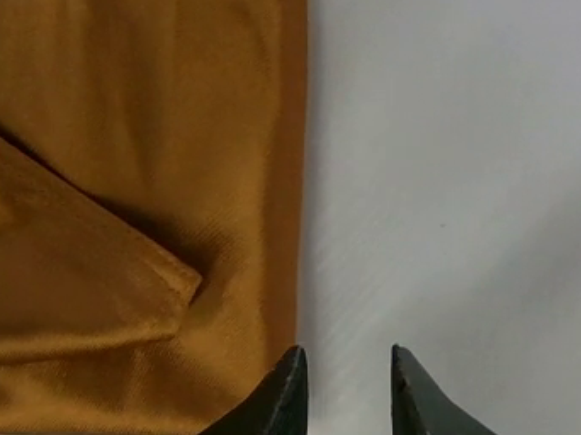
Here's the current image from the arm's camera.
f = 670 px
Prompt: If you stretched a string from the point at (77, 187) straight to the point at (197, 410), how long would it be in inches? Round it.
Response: Around 3 inches

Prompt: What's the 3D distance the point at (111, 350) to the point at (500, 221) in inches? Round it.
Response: Around 5 inches

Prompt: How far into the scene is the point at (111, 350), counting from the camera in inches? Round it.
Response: Around 7 inches

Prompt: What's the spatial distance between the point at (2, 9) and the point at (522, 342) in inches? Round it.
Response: Around 7 inches

